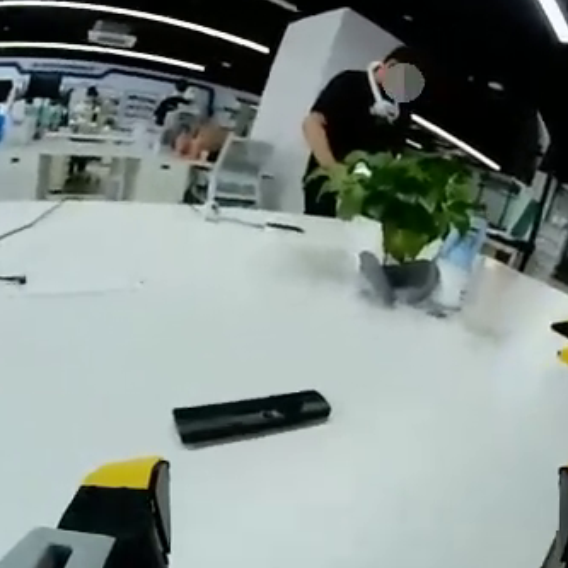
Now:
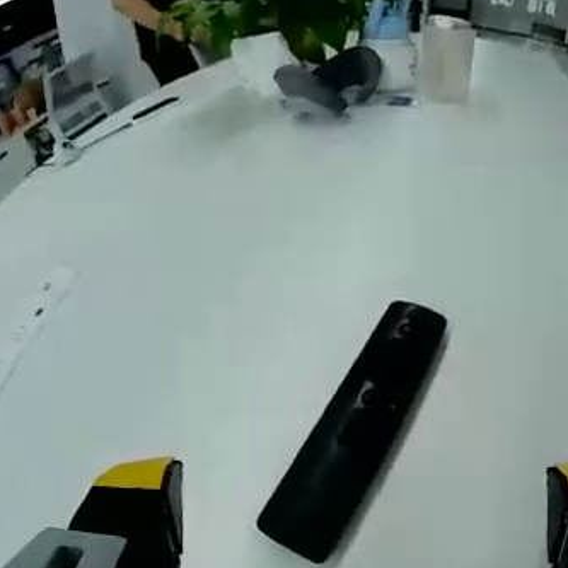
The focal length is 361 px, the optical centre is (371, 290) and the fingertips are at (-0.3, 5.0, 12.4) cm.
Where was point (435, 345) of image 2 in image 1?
[317, 417]
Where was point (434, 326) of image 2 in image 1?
[323, 409]
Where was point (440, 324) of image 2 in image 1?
[327, 411]
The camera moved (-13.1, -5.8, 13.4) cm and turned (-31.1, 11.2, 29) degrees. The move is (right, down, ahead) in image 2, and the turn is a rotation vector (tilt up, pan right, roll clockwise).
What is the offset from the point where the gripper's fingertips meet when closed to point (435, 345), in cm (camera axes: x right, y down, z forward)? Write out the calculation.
In image 1: (317, 417)
Lens distortion: small
Corrected for the turn = (317, 417) rotated by (31.1, -11.2, -29) degrees = (268, 252)
Disparity in x = 268 − 435 = -167 px
Pixels from centre = 268 − 371 = -103 px
Depth = (focal length × move right − pixels from centre × move ahead) / disparity = (361 × (-13.1) − (-103) × 13.4) / (-167) = (-4729.1 − (-1380.2)) / (-167) = -3348.9 / (-167) = 20.1 cm
Right of the camera = (x − centre x) × depth / focal length = (435 − 371) × 20.1 / 361 = 3.6 cm
Down from the camera = (y − centre y) × depth / focal length = (345 − 290) × 20.1 / 361 = 3.1 cm
From the fingertips = (right, down, depth) − fingertips = (3.6, 3.1, 20.1) − (-0.3, 5.0, 12.4) = (3.9, -1.9, 7.7) cm
Between the fingers? no
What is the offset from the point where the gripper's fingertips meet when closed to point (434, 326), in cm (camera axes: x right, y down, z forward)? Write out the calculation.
In image 1: (323, 409)
Lens distortion: small
Corrected for the turn = (323, 409) rotated by (31.1, -11.2, -29) degrees = (268, 243)
Disparity in x = 268 − 434 = -166 px
Pixels from centre = 268 − 371 = -103 px
Depth = (focal length × move right − pixels from centre × move ahead) / disparity = (361 × (-13.1) − (-103) × 13.4) / (-166) = (-4729.1 − (-1380.2)) / (-166) = -3348.9 / (-166) = 20.2 cm
Right of the camera = (x − centre x) × depth / focal length = (434 − 371) × 20.2 / 361 = 3.5 cm
Down from the camera = (y − centre y) × depth / focal length = (326 − 290) × 20.2 / 361 = 2.0 cm
From the fingertips = (right, down, depth) − fingertips = (3.5, 2.0, 20.2) − (-0.3, 5.0, 12.4) = (3.8, -3.0, 7.8) cm
Between the fingers? no
